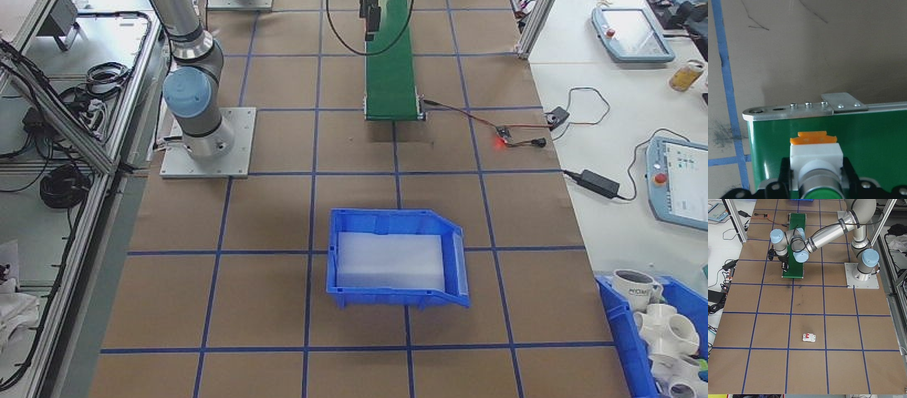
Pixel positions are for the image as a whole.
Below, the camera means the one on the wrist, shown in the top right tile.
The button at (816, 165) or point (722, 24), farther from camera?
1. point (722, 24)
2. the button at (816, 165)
1.
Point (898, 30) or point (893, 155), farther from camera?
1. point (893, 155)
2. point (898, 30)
2.
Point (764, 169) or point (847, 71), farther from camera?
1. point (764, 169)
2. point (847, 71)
2.
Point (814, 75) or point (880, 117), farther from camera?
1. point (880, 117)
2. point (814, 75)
2.
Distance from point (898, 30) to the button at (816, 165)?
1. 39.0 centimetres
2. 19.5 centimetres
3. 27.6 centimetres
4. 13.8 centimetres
2.
